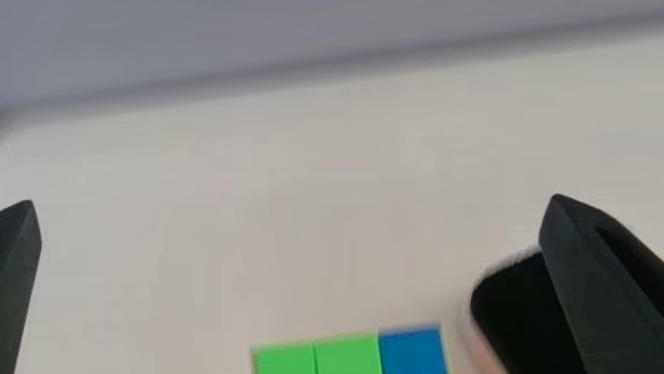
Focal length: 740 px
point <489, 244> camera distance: 29.2 cm
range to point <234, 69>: 33.1 cm
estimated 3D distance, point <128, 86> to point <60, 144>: 4.2 cm
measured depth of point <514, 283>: 25.0 cm
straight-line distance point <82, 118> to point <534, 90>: 20.0 cm
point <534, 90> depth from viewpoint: 32.2 cm
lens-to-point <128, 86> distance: 33.4 cm
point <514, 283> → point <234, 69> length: 15.6 cm
